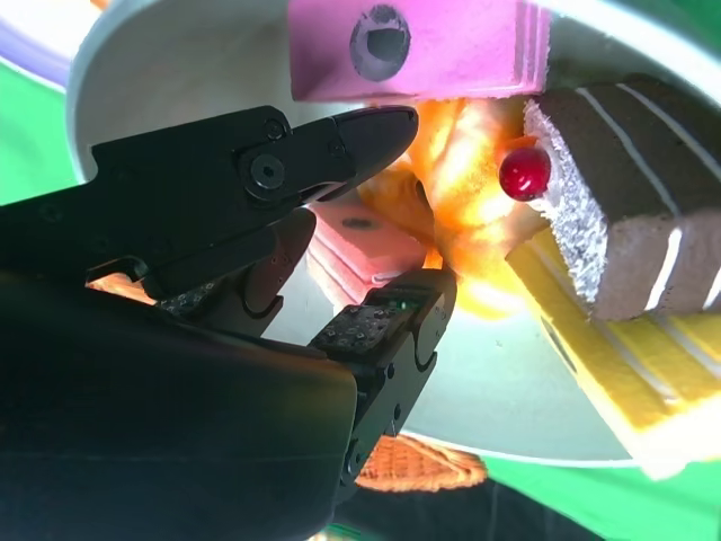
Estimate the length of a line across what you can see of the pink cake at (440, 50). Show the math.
Actual size ≈ 6.6 cm
Opposite edges: (291, 50), (548, 50)
Size in the image = 548 - 291 = 257 px
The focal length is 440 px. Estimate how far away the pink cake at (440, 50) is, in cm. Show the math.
Depth = focal length * actual size / size in the image = 440 * 6.6 / 257 = 11.3 cm
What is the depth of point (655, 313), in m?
0.10
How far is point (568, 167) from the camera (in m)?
0.10
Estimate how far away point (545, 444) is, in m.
0.17
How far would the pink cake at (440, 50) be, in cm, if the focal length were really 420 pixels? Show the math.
Depth = focal length * actual size / size in the image = 420 * 6.6 / 257 = 10.8 cm
